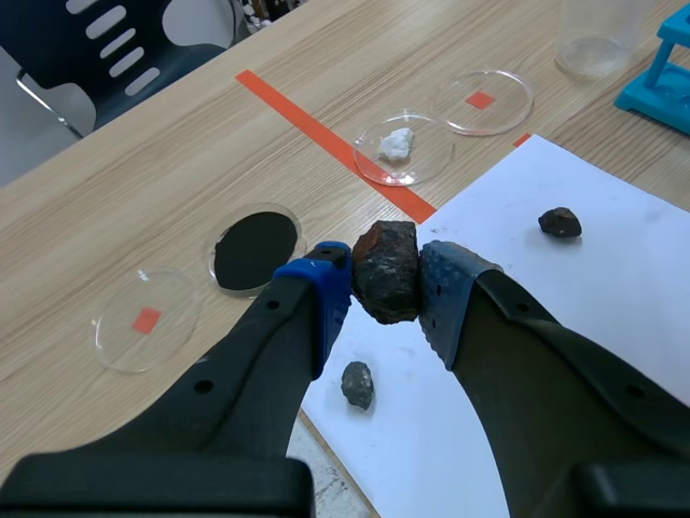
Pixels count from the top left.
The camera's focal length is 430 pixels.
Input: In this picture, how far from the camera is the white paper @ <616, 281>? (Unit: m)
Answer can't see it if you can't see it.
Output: Roughly 0.288 metres from the viewpoint.
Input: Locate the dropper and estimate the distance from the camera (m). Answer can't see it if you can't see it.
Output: can't see it
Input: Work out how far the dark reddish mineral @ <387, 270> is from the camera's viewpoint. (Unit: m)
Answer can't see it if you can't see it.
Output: Its depth is about 0.140 metres.
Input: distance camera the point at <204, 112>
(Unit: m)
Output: Its depth is about 0.487 metres.
